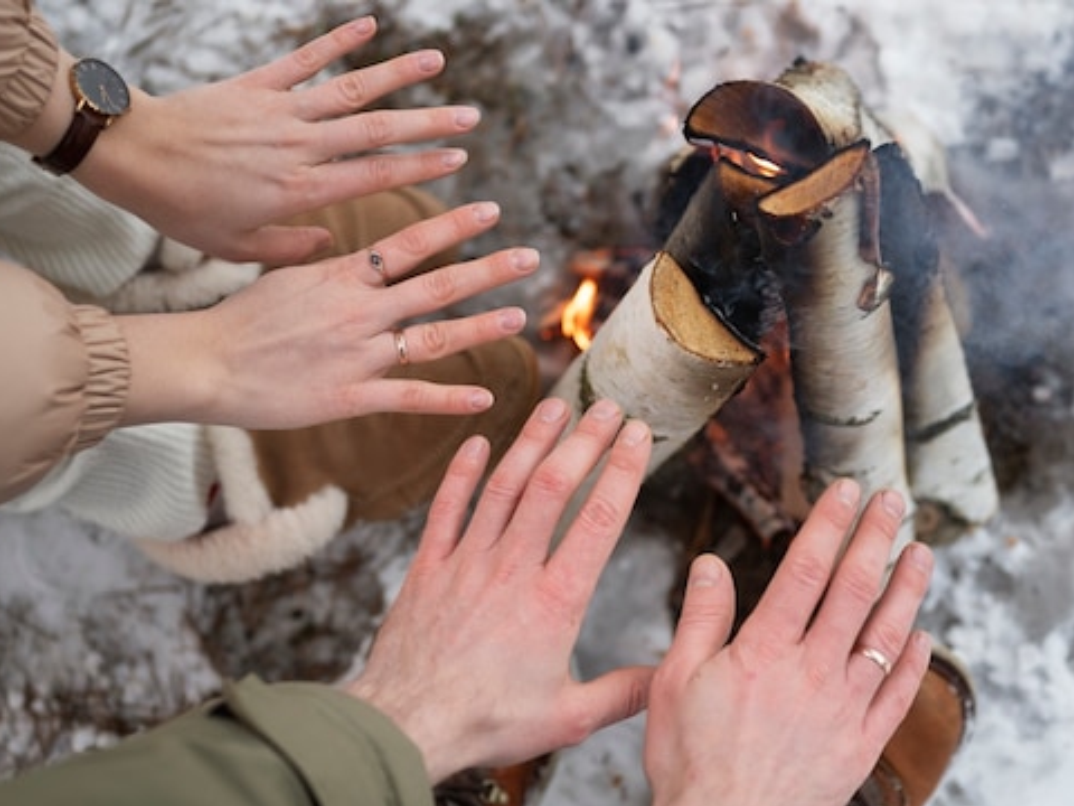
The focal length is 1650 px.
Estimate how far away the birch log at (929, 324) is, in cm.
94.3
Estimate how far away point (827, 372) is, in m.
0.837
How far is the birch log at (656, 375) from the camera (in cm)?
83.6
